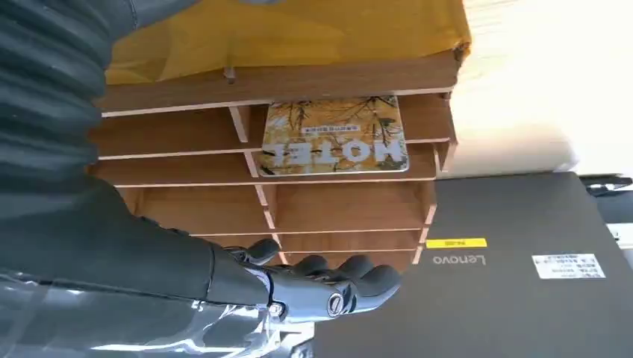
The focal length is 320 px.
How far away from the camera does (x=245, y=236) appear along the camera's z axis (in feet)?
0.772

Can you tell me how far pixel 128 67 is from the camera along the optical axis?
0.496 feet

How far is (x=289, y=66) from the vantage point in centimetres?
14.4

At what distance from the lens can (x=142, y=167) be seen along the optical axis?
193mm

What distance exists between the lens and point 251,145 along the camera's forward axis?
163 mm

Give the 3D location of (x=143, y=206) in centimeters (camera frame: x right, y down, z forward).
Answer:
(-12.7, 1.9, 23.5)

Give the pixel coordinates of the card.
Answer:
(333, 136)

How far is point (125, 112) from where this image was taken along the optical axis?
0.483 ft

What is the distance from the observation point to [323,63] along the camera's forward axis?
0.143 metres

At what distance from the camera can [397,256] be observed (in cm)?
25.0

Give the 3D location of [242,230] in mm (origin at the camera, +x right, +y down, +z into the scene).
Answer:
(-51, 33, 222)
